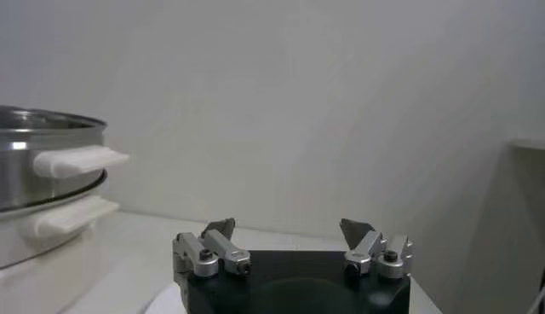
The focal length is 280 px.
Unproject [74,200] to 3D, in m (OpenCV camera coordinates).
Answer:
(-0.222, 0.046, 0.305)

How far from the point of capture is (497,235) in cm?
64.4

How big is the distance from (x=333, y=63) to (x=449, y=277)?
573 millimetres

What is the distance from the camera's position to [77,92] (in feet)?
1.982

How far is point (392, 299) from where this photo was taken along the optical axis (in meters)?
0.127

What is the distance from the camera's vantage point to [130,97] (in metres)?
0.600

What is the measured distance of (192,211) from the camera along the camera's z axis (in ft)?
2.095

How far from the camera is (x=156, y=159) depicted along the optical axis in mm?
618

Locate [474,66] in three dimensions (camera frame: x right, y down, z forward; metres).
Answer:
(0.415, -0.189, 0.575)

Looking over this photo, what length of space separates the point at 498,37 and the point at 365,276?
2.164ft

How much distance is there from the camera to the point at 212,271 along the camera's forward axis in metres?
0.141

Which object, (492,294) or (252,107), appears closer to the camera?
(252,107)

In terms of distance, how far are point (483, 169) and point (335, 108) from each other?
0.360 metres

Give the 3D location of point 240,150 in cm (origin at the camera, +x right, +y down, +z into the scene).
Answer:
(-7.7, -1.7, 61.2)

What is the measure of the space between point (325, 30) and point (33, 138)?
1.672 ft

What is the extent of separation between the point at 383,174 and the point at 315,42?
1.049 feet

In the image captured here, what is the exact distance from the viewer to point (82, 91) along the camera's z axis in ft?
1.979

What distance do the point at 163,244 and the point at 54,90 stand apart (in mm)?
423

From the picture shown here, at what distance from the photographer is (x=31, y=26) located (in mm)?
589

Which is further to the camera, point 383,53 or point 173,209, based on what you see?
point 173,209

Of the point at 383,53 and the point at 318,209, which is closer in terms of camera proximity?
the point at 383,53
